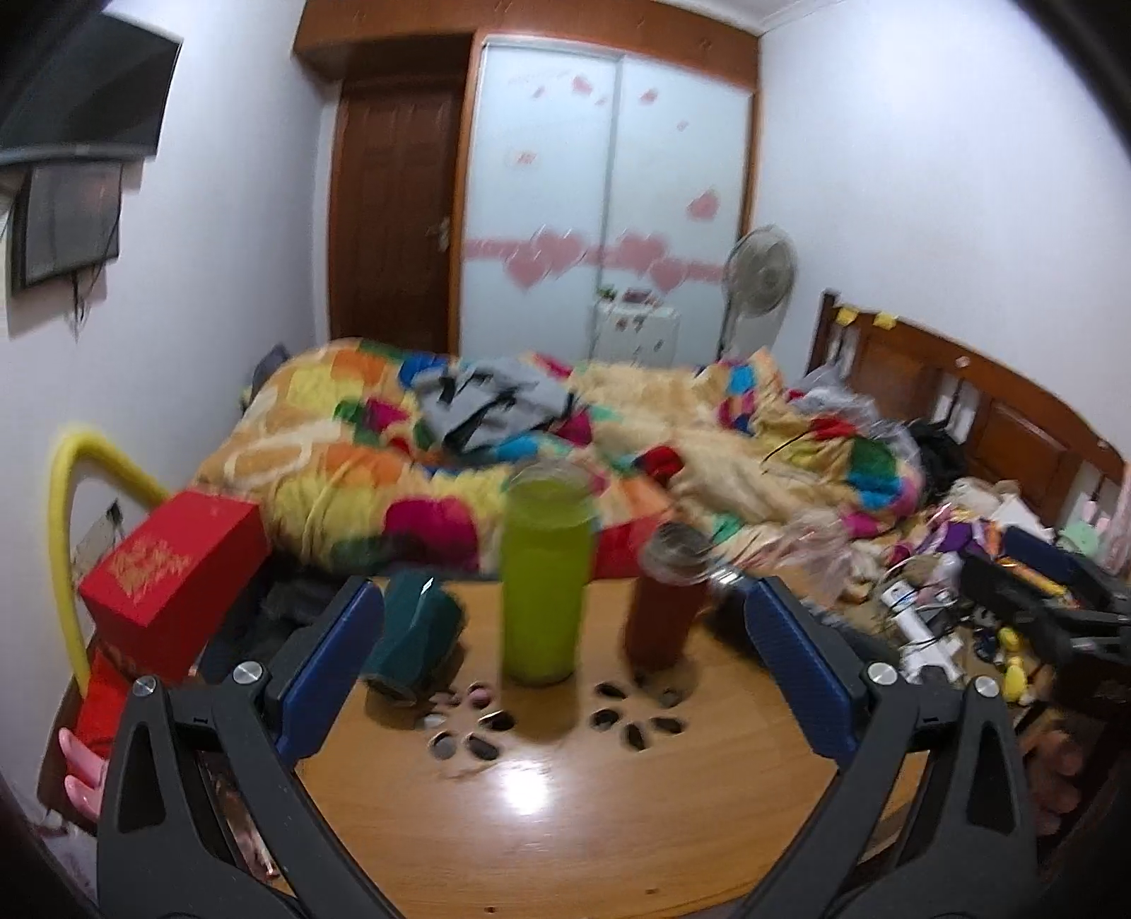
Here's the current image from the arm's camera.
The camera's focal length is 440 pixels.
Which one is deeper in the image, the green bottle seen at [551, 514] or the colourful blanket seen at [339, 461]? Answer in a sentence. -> Between the colourful blanket seen at [339, 461] and the green bottle seen at [551, 514], the greater distance from the camera belongs to the colourful blanket.
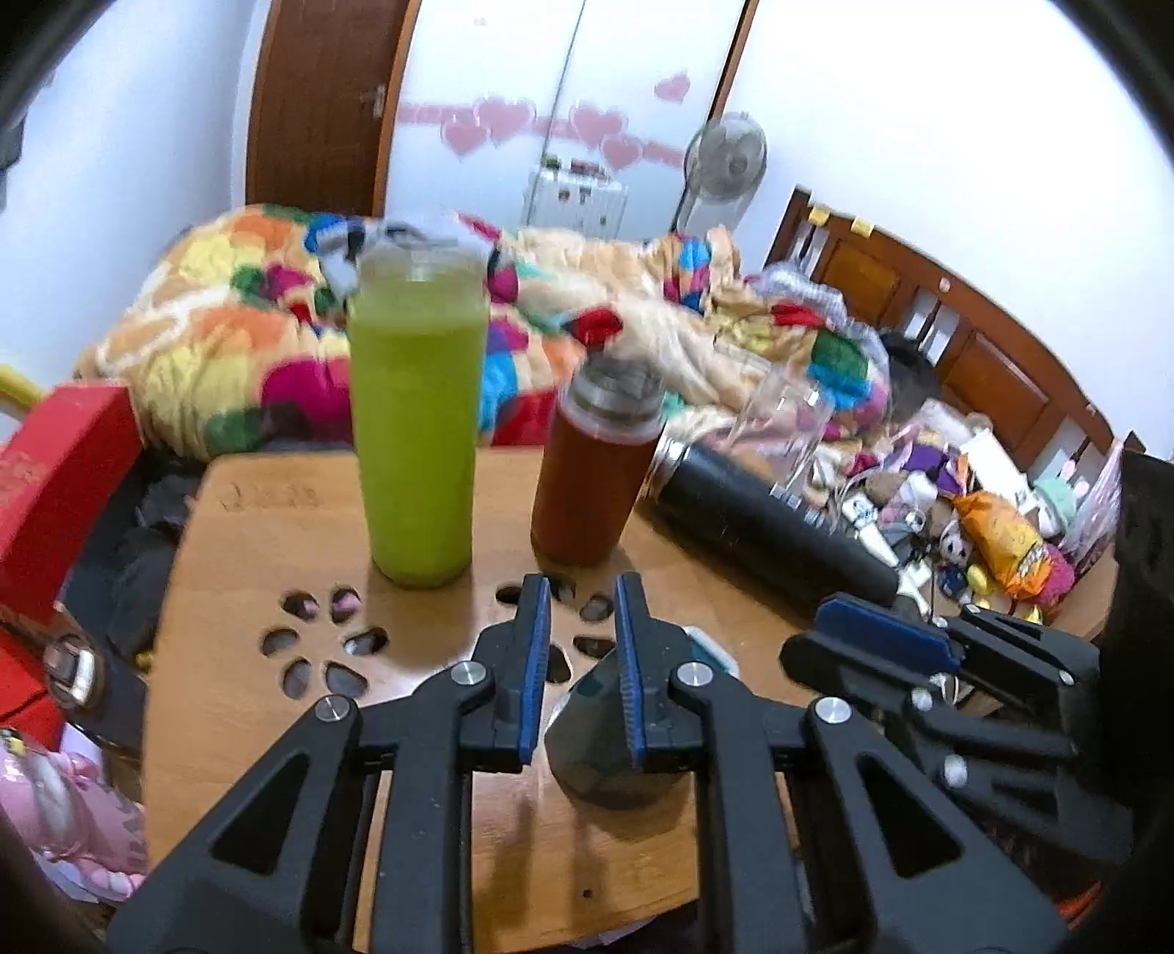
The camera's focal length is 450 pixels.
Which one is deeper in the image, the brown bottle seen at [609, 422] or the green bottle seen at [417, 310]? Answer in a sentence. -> Between the green bottle seen at [417, 310] and the brown bottle seen at [609, 422], the greater distance from the camera belongs to the brown bottle.
